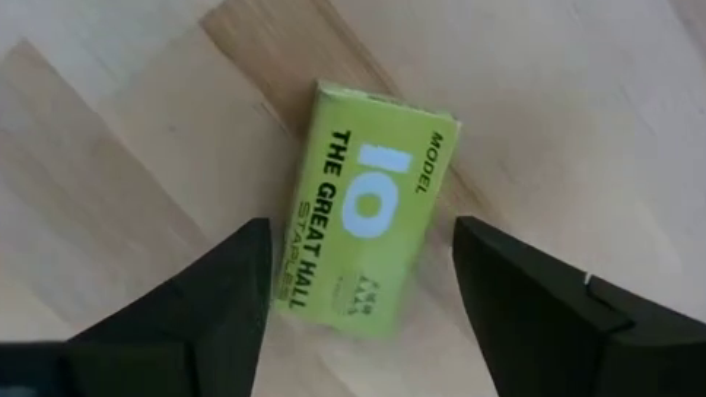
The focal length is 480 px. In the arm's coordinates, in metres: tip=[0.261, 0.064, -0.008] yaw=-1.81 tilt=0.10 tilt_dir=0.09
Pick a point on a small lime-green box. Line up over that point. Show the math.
Small lime-green box: pixel (381, 142)
Spot straight below the gripper: (374, 245)
Error right in the image ≈ 0.001 m
Error up in the image ≈ 0.026 m
Image right, in the arm's axes = (cos(yaw), sin(yaw)) = (cos(-1.81), sin(-1.81)) = (-0.237, -0.972)
Image up, in the arm's axes = (-sin(yaw), cos(yaw)) = (0.972, -0.237)
Move = error right · image right + error up · image up = 0.001 · (-0.237, -0.972) + 0.026 · (0.972, -0.237) = (0.025, -0.007) m
New position = tip + move = (0.261, 0.064) + (0.025, -0.007) = (0.286, 0.057) m
Distance to move = √(0.025² + (-0.007)²) = 0.026 m
Lined up before the move (within 0.02 m)? 0.026 ≥ 0.02, so no
